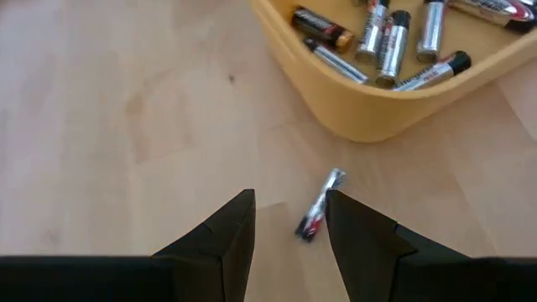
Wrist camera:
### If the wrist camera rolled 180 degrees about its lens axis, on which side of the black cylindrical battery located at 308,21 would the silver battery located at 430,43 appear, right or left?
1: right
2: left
2

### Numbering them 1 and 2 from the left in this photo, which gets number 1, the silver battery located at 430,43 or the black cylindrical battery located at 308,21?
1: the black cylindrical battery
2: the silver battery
1

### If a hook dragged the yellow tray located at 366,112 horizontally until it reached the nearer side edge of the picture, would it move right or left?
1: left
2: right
2

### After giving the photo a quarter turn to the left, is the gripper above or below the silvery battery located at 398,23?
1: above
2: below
2

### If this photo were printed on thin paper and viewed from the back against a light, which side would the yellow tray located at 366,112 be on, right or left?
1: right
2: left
2

